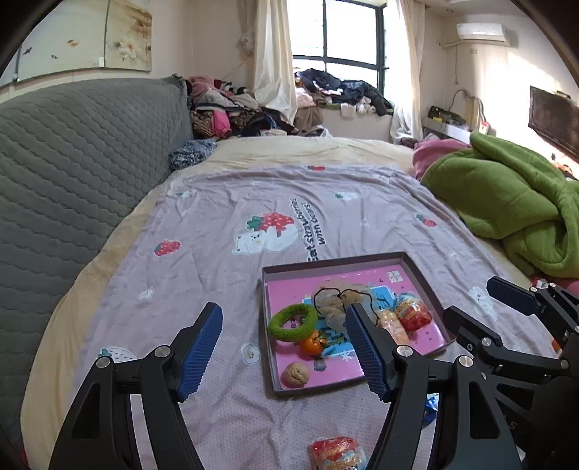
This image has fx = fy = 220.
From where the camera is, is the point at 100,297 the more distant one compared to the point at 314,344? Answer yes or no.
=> Yes.
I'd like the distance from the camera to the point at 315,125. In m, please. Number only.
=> 2.337
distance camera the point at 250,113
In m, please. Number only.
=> 1.602
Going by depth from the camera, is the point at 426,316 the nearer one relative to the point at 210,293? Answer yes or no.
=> Yes.
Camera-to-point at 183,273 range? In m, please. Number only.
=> 0.421
